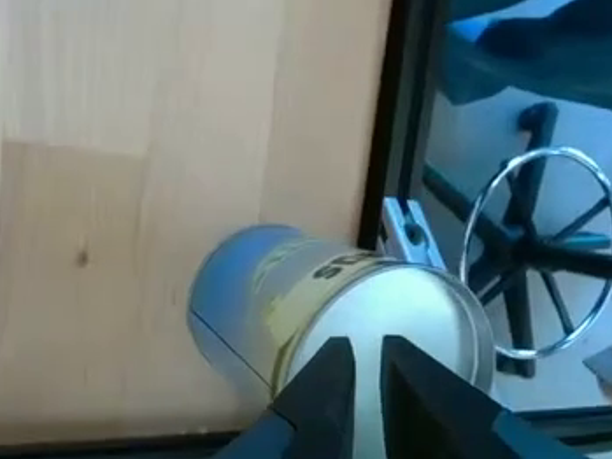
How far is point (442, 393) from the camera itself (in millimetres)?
78

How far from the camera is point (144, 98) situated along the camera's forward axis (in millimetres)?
209

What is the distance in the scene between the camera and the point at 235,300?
18.4 cm

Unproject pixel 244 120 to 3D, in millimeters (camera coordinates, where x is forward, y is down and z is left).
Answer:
(226, -43, 24)

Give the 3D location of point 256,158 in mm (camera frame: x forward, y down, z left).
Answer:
(230, -28, 20)

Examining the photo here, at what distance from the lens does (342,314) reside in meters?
0.143

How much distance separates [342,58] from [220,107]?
0.058m

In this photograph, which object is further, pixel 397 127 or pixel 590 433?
pixel 590 433

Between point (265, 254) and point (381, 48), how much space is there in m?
0.113

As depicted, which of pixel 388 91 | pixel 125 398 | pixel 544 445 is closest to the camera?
pixel 544 445

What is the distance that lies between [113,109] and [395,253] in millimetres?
128

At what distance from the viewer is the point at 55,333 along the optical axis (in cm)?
20.4

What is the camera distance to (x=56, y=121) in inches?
7.74

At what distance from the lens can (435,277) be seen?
15.5 cm

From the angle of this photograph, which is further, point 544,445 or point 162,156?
point 162,156

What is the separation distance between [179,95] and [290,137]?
47mm

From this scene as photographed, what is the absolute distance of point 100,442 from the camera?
8.38 inches

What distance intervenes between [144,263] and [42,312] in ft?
0.130

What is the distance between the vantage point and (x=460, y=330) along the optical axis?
0.521 feet

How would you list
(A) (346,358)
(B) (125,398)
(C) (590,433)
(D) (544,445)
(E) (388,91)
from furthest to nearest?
(C) (590,433) > (E) (388,91) > (B) (125,398) > (A) (346,358) > (D) (544,445)

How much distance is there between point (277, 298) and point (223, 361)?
0.051 meters

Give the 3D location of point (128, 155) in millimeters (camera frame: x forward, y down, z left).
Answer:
(208, -27, 65)
